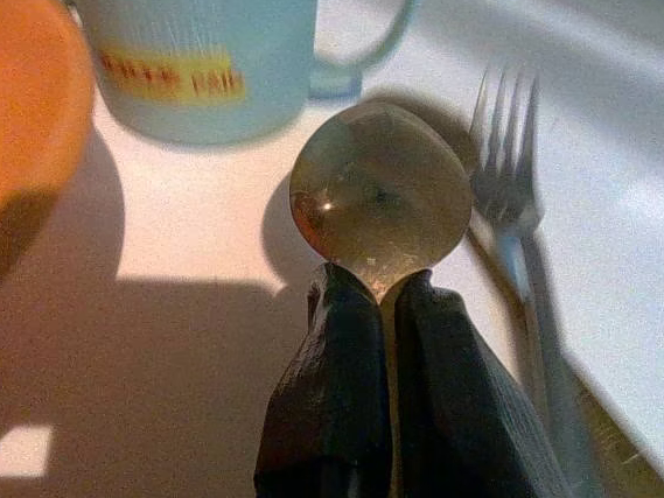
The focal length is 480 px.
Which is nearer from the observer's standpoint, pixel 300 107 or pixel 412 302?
pixel 412 302

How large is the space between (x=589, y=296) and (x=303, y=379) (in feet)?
0.328

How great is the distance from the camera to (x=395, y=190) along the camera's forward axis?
116 mm

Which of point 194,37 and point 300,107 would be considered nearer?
point 194,37

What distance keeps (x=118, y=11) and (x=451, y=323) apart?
11.7 centimetres

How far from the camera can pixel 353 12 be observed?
0.230 metres

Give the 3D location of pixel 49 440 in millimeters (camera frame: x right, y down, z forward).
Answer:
(-58, 39, 98)

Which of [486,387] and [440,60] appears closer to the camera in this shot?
[486,387]

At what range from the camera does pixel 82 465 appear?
0.096 m

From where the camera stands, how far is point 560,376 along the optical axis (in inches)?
4.44

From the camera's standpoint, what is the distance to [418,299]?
0.085 m

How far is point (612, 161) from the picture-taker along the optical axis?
0.174 m

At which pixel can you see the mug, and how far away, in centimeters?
(200, 46), 12.7 centimeters

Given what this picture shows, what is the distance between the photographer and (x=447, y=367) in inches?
2.63

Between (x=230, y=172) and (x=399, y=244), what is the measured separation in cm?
6.8

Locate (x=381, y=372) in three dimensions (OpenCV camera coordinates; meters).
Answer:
(0.007, 0.018, 0.069)

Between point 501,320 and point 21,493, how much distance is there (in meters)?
0.112

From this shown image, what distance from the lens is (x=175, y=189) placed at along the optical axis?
0.147 meters
